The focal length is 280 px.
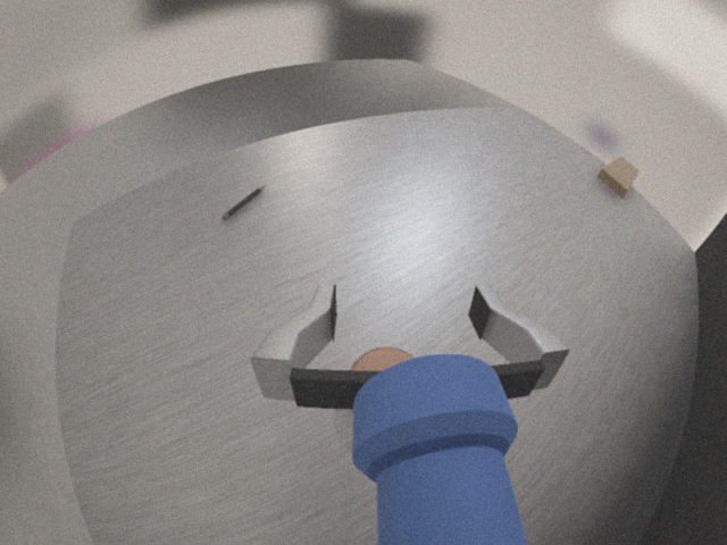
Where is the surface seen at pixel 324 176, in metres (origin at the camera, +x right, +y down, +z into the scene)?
(-0.078, -0.192, 0.544)

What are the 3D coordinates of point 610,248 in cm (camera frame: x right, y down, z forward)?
(61.0, -6.0, 51.3)

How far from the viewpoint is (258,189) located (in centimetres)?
49.1

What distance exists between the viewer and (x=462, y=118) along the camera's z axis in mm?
860

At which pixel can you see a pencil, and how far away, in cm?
(242, 203), 46.6 cm

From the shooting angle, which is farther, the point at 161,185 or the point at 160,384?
the point at 161,185

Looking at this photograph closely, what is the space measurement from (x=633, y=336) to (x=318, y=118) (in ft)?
8.50

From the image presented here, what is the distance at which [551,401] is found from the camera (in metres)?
0.30

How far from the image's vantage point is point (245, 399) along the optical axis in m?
0.28

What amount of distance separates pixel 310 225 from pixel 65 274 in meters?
0.52

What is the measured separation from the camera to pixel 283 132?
6.746 feet

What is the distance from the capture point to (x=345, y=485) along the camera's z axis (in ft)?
0.77

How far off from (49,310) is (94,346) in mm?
1522

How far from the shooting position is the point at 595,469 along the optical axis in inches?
8.95

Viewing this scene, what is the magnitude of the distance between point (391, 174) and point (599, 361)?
53.1cm

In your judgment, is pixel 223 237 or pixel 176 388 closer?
pixel 176 388

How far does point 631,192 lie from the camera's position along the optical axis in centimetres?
77.9

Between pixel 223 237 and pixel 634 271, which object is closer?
pixel 223 237
